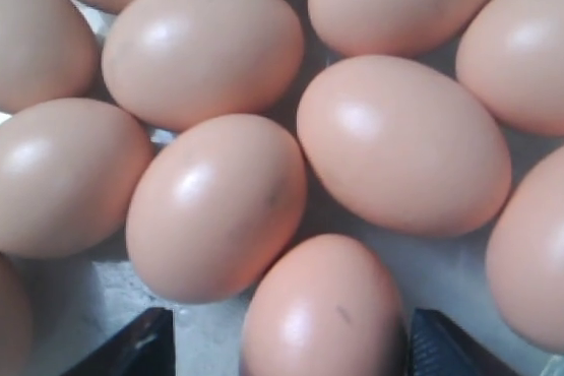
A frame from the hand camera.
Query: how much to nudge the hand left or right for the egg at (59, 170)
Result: 5.7 centimeters to the left
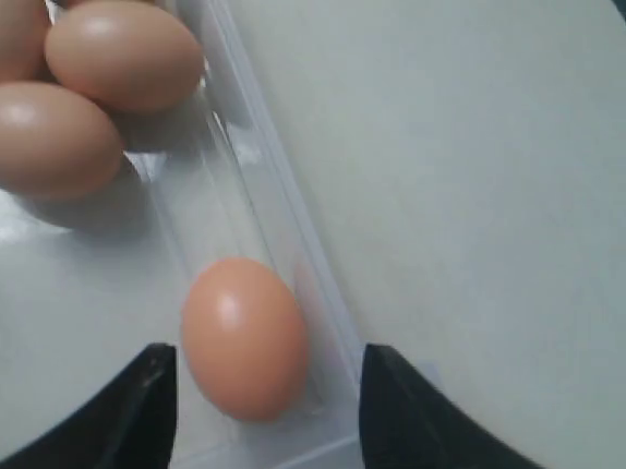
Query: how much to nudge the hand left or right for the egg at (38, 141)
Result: 7.6 centimeters to the left
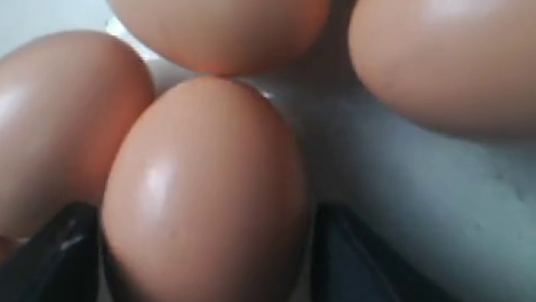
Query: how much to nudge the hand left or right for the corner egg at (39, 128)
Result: 3.6 centimeters to the left
